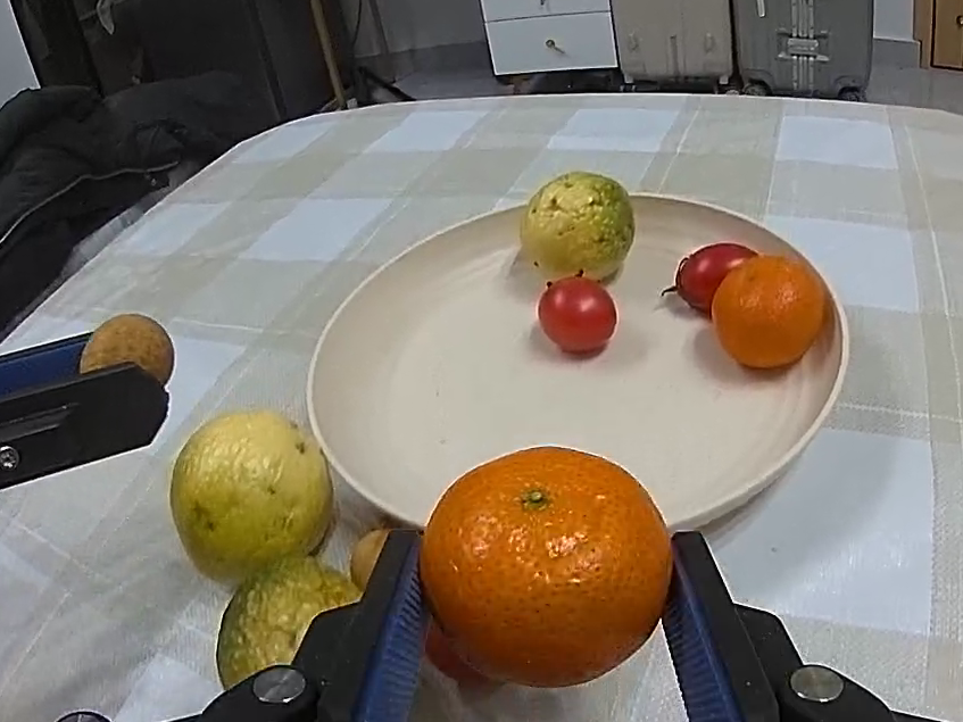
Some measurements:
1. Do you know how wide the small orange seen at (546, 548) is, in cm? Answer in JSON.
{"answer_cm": 3.9}
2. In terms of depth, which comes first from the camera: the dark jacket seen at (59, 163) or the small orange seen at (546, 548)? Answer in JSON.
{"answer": "small orange"}
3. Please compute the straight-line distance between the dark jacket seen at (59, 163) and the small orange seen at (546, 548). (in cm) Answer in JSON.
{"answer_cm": 87.0}
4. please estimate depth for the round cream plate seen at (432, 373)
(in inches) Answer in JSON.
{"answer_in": 11.0}
